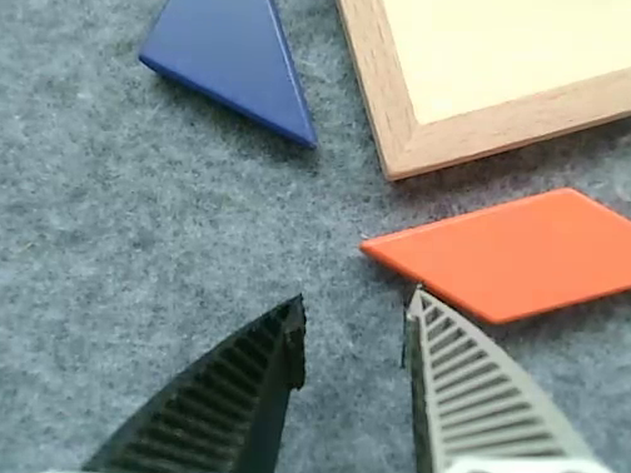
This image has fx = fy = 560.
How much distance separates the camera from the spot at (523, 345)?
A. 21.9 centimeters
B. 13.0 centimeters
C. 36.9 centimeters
B. 13.0 centimeters
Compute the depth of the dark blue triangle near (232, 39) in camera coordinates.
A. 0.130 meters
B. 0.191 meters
A. 0.130 meters
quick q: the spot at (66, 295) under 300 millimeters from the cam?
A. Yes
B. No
A. Yes
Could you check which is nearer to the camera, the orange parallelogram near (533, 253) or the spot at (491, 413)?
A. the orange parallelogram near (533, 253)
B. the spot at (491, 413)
B. the spot at (491, 413)
